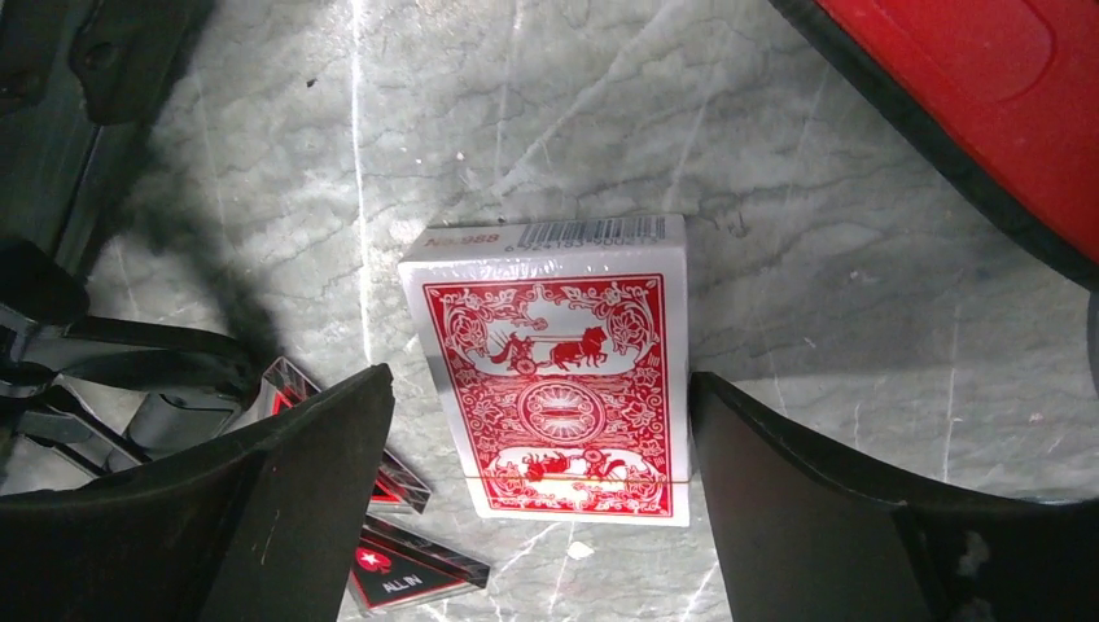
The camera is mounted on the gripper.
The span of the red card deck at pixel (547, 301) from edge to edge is 62 millimeters.
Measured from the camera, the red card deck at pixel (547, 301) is 124 millimeters away.
